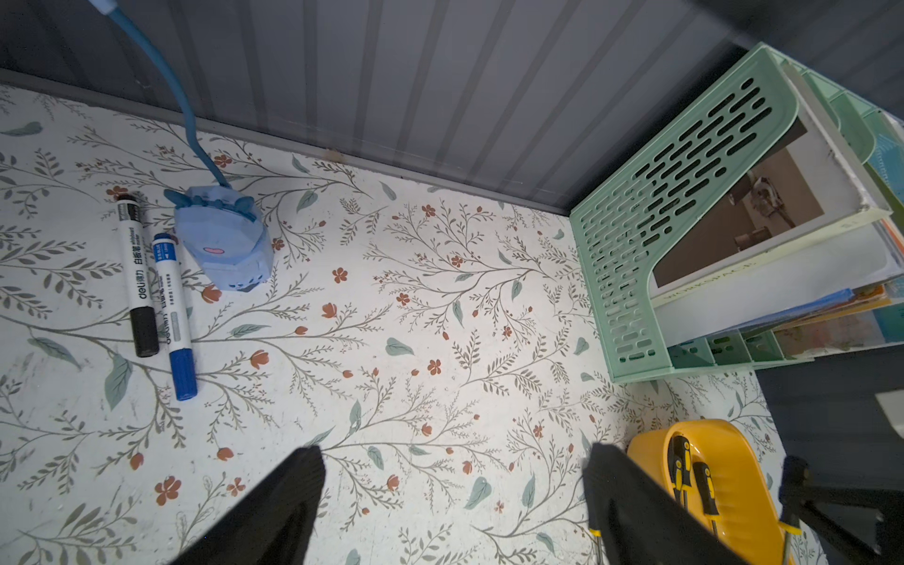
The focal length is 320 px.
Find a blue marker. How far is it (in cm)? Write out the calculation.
Location: (165, 246)
Opposite edges: (161, 233), (187, 399)
Apparent size = √((187 − 161)² + (399 − 233)²) = 168 px
True size ≈ 14.0 cm
Distance = focal length × true size / apparent size = 320 × 14.0 / 168 = 26.7 cm
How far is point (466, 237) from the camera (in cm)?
42.7
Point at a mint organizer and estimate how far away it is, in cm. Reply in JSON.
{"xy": [641, 210], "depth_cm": 39.9}
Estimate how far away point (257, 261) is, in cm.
28.1
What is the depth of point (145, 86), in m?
0.34
